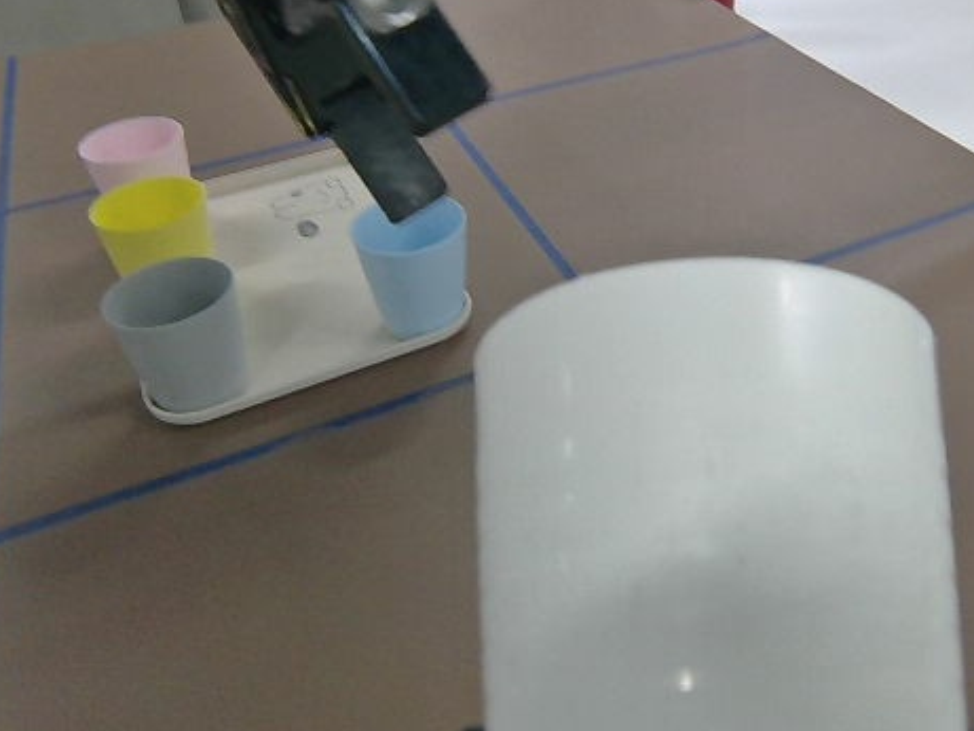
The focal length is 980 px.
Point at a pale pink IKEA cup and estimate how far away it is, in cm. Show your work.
Position in the image: (129, 148)
Opposite edges: (83, 160), (185, 142)
Size in pixels = √((185 − 83)² + (160 − 142)²) = 104 px
Real size ≈ 8.0 cm
Distance = focal length × real size / size in pixels = 980 × 8.0 / 104 = 75.4 cm
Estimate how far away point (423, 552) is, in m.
0.54
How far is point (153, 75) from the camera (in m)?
1.09
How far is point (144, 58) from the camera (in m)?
1.13
